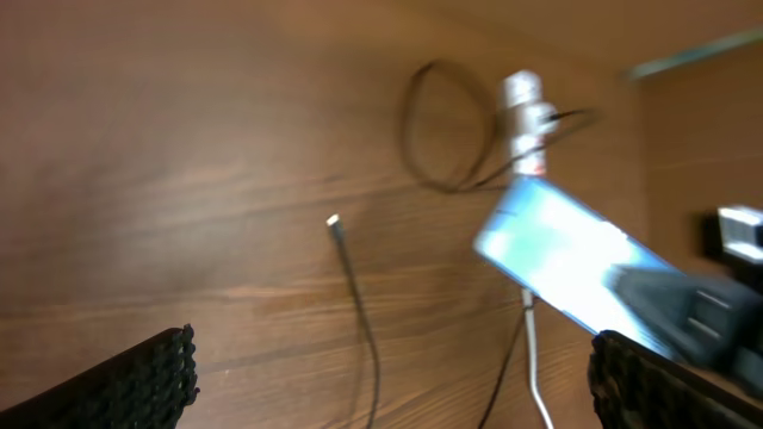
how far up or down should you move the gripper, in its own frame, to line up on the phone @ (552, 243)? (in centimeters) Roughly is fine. down 7 cm
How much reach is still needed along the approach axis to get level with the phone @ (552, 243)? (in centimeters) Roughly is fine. 18 cm
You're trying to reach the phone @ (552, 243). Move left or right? right
